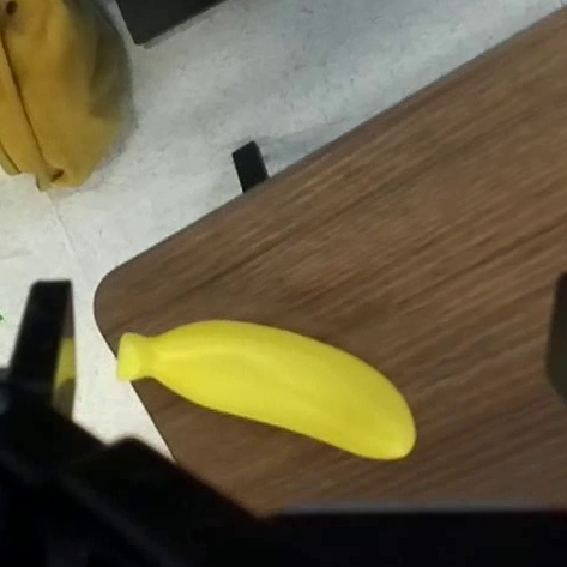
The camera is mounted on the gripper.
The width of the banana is 31 mm.
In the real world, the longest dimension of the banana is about 99 mm.
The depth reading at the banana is 288 mm.
